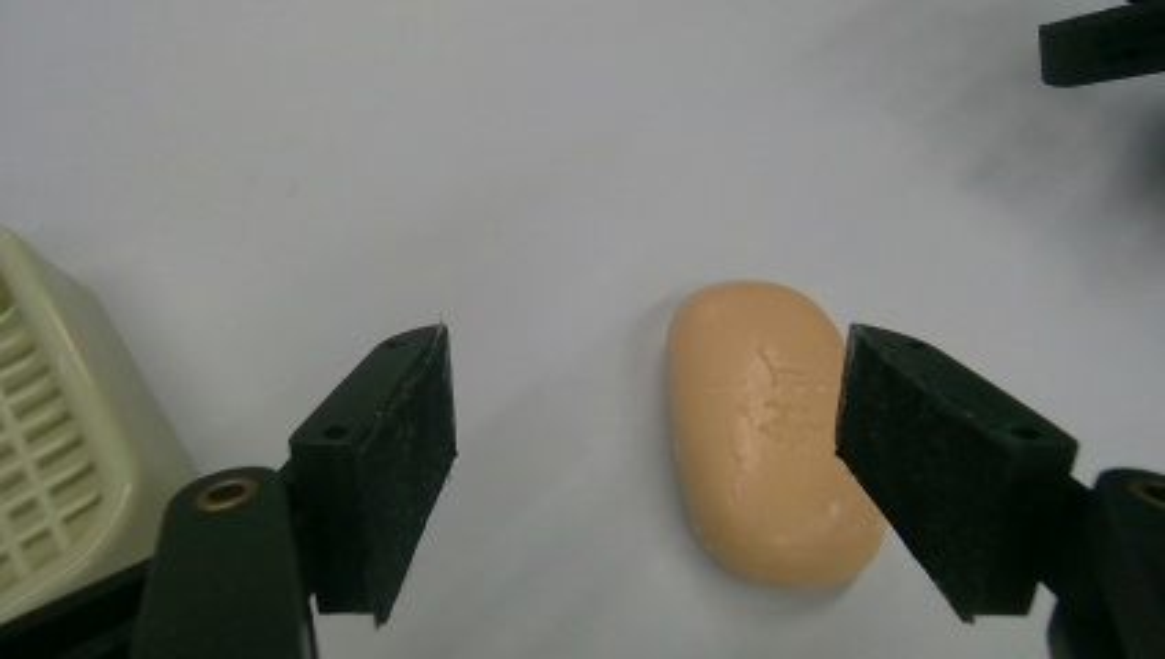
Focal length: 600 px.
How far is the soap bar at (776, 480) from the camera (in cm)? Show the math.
Physical span ~ 8.7 cm
Edges: (731, 284), (801, 589)
Span in the image = sqrt((801 - 731)**2 + (589 - 284)**2) = 313 px
Depth = focal length * physical span / span in the image = 600 * 8.7 / 313 = 16.7 cm
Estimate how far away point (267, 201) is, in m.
0.22
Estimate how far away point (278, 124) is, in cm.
24.0
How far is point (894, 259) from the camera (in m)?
0.22
